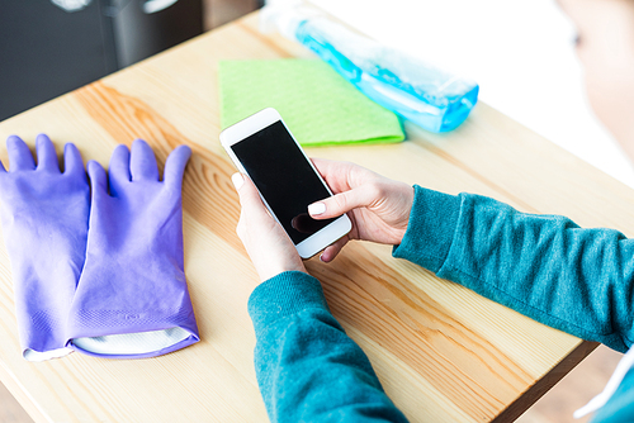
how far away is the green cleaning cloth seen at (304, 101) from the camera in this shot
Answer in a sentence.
The green cleaning cloth seen at (304, 101) has a depth from the camera of 35.2 in.
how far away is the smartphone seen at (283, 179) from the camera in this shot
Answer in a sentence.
The smartphone seen at (283, 179) has a depth from the camera of 29.0 in.
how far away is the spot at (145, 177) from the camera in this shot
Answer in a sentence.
The spot at (145, 177) has a depth from the camera of 30.6 in.
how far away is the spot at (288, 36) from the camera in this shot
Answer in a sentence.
The spot at (288, 36) has a depth from the camera of 38.4 in.
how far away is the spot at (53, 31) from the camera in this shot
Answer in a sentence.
The spot at (53, 31) has a depth from the camera of 47.3 in.
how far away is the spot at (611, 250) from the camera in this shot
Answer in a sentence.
The spot at (611, 250) has a depth from the camera of 27.8 in.
